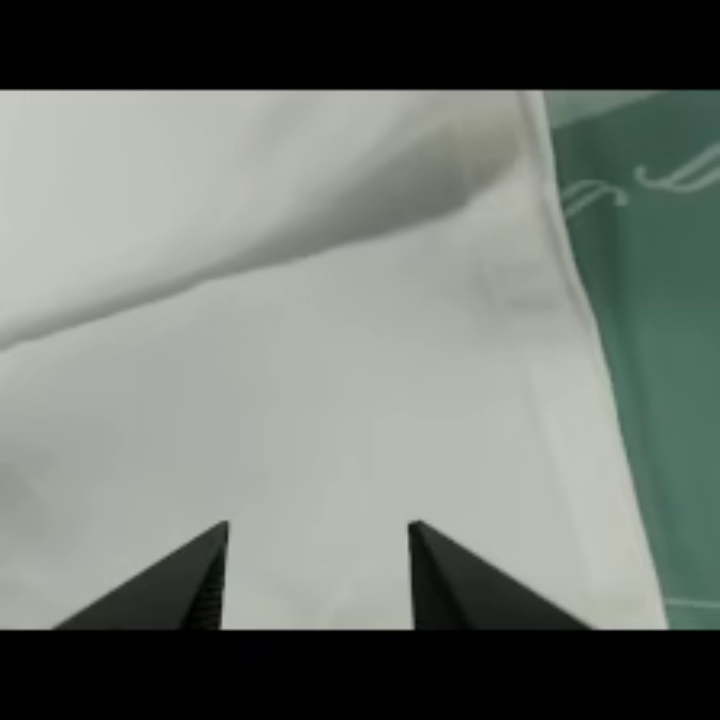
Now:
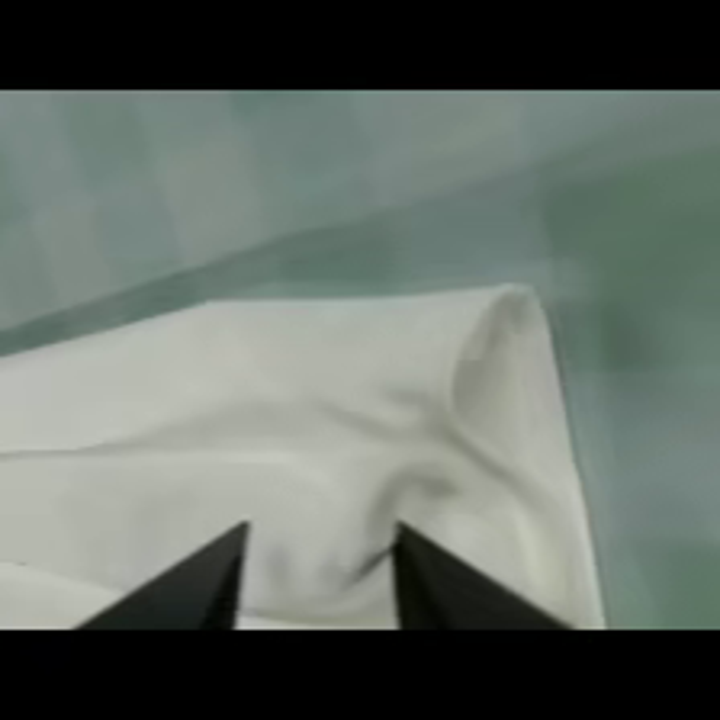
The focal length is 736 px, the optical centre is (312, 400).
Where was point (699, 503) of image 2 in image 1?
out of view
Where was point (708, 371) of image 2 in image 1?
out of view
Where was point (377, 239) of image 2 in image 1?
out of view
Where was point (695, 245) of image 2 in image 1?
out of view
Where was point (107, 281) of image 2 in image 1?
out of view
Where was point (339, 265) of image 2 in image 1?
out of view
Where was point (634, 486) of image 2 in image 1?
out of view
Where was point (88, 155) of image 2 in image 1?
out of view
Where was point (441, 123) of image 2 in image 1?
out of view
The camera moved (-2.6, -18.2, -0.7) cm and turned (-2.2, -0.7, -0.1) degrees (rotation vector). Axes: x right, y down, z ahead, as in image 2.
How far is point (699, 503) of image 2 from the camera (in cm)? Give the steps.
Same point in image 1: out of view, so can't triangulate
Estimated depth ~ 16.7 cm
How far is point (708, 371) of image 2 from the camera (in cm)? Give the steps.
Same point in image 1: out of view, so can't triangulate
Estimated depth ~ 15.6 cm
